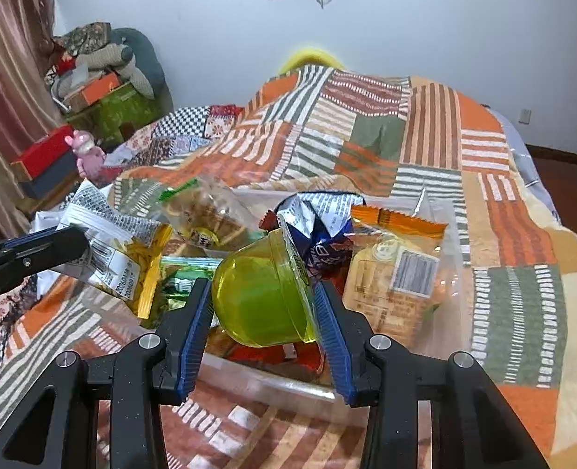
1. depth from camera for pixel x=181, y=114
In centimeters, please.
~95.5 cm
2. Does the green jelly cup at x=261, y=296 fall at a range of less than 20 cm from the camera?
yes
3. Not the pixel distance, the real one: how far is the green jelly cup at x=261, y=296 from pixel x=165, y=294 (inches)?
~4.2 in
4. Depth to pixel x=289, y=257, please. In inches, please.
~4.5 in
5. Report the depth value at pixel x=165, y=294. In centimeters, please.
~18.5 cm
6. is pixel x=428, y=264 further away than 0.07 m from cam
yes
